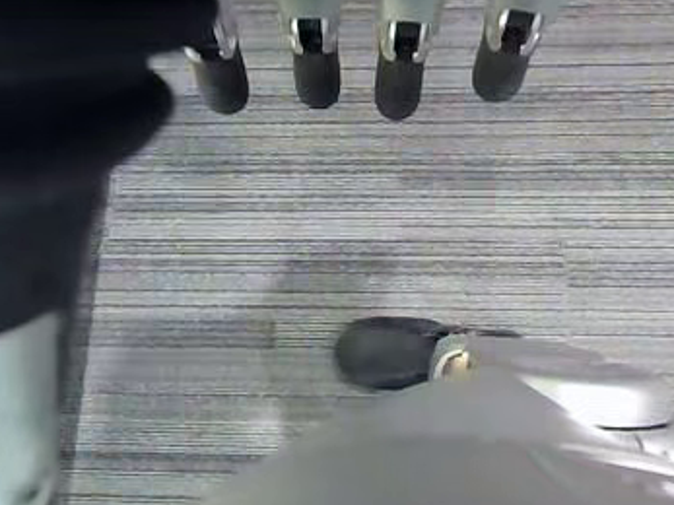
Query: i need the depth for the spot at (319, 490)
Result: Approximately 21 centimeters
Query: What distance is the spot at (589, 41) from the camera at?
Result: Approximately 63 centimeters
Query: Checking: how far is the spot at (131, 206) from my camera right now?
Result: Approximately 63 centimeters
Query: Looking at this photo, is the spot at (201, 434) or the spot at (70, 302) farther from where the picture was taken?
Result: The spot at (201, 434)
Query: At what distance from the camera does the spot at (624, 26) appear?
Result: Approximately 63 centimeters
Query: Along the viewing direction, how far away is the spot at (478, 245)?
Result: Approximately 60 centimeters
Query: How far does the spot at (131, 206) sit from the spot at (319, 490)?
Result: Approximately 49 centimeters
